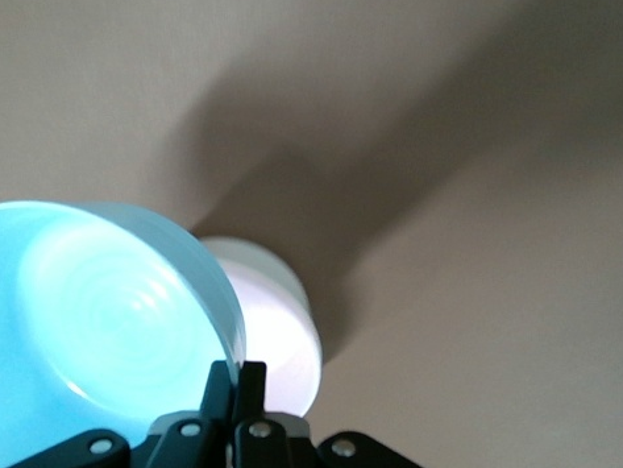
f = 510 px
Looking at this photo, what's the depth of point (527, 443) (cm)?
~34.1 centimetres
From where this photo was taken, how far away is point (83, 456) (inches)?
~4.2 inches
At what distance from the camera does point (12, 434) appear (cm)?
~17.5 centimetres
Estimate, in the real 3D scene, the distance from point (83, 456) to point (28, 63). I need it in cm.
~22.7 centimetres
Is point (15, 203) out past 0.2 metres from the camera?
nope
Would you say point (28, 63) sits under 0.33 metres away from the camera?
yep
